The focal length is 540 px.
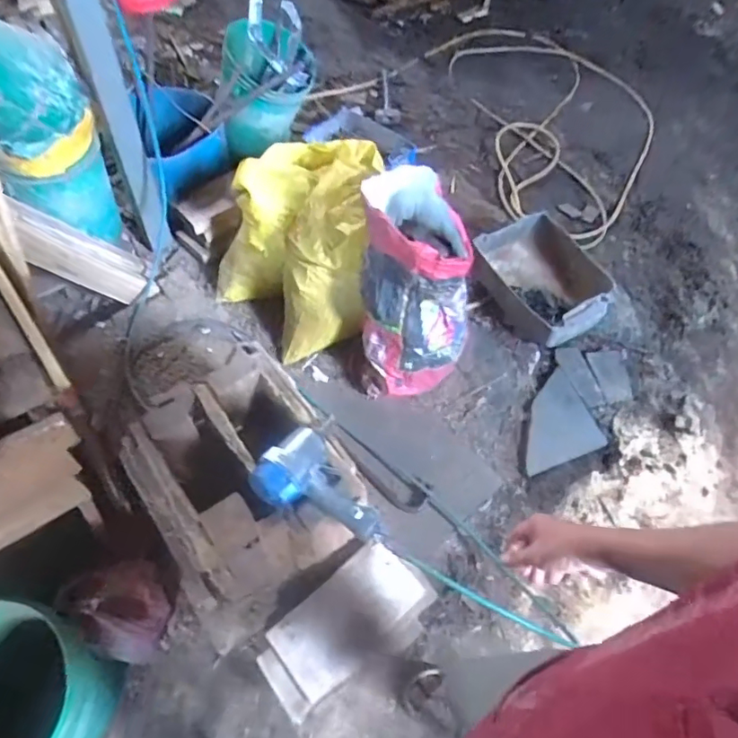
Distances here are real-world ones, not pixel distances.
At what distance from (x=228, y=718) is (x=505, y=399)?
103.4cm

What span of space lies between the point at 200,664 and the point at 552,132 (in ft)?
7.207

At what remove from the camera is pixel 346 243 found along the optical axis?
130.2cm

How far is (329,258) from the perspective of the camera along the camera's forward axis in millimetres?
1341

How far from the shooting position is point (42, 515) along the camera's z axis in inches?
36.38

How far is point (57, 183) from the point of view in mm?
1414

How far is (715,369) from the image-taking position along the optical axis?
1711mm

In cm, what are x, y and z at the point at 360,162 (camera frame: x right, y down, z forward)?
(-2.3, -55.3, 144.1)

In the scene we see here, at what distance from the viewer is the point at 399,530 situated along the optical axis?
131.4 centimetres

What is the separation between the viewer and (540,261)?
5.803ft

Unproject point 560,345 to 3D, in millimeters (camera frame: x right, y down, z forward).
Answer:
(592, -73, 1665)

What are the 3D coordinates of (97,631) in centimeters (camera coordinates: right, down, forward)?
(-48.5, 46.9, 96.2)

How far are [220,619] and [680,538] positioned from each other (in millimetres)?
884

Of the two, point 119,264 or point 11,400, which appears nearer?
point 11,400

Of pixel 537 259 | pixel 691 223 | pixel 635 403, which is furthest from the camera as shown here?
pixel 691 223

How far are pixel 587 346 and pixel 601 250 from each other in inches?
16.21

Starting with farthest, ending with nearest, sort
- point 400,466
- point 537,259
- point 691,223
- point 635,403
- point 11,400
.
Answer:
point 691,223, point 537,259, point 635,403, point 400,466, point 11,400

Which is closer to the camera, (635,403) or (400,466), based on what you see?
(400,466)

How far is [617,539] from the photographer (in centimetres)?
58.6

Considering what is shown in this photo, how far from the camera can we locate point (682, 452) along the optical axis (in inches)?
60.10

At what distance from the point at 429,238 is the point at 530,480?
0.692m

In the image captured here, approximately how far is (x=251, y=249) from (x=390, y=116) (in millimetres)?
955

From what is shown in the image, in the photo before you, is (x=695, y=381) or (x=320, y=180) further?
(x=695, y=381)
